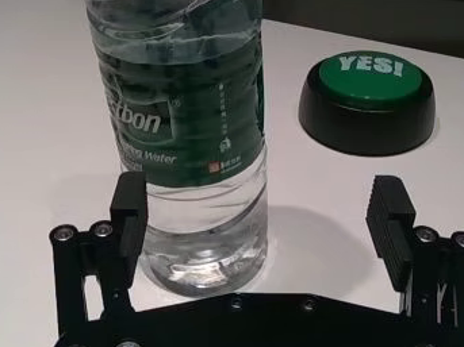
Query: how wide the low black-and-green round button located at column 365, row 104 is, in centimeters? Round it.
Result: 8 cm
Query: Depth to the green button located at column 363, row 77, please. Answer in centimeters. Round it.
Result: 33 cm
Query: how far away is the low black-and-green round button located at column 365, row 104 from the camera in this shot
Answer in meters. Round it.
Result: 0.32 m
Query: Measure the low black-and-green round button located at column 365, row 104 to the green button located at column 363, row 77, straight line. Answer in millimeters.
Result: 24 mm
